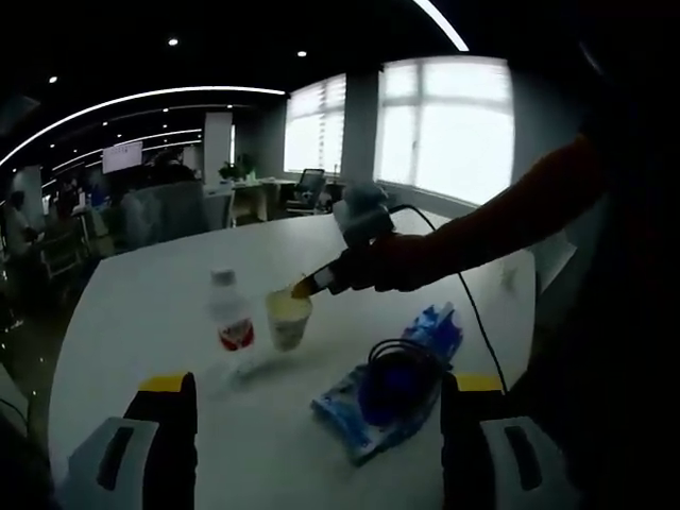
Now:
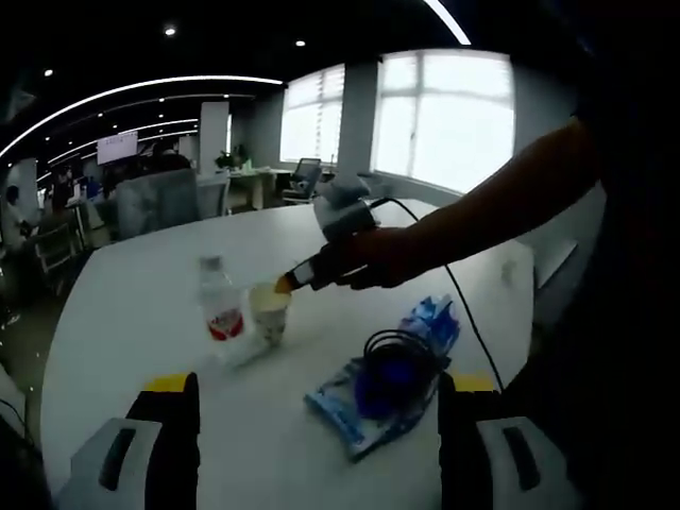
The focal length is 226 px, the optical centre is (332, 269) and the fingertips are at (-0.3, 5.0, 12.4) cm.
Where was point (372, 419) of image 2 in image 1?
[375, 425]
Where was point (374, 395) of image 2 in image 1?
[378, 402]
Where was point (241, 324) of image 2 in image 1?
[252, 334]
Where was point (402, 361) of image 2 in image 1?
[405, 369]
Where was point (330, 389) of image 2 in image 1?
[336, 395]
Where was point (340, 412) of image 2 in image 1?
[345, 417]
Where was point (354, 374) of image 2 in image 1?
[358, 381]
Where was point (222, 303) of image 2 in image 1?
[234, 313]
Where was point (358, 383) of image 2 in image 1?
[362, 389]
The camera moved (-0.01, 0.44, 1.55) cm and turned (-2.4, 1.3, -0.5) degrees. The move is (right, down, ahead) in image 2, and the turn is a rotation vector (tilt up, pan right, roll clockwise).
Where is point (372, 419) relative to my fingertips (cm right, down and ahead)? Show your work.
Match in image 1: (375, 425)
Lens distortion: too large to triangulate
Depth ≈ 24.2 cm
Right of the camera ≈ 5.2 cm
Down from the camera ≈ 19.5 cm
Offset = (right, down, depth) − fingertips = (5.2, 19.5, 24.2) − (-0.3, 5.0, 12.4) = (5.5, 14.5, 11.8) cm
Between the fingers? no
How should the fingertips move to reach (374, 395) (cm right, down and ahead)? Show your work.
Match in image 1: (378, 402)
Lens distortion: too large to triangulate
Depth ≈ 27.0 cm
Right of the camera ≈ 5.8 cm
Down from the camera ≈ 17.3 cm
Offset = (right, down, depth) − fingertips = (5.8, 17.3, 27.0) − (-0.3, 5.0, 12.4) = (6.1, 12.3, 14.6) cm
Between the fingers? no
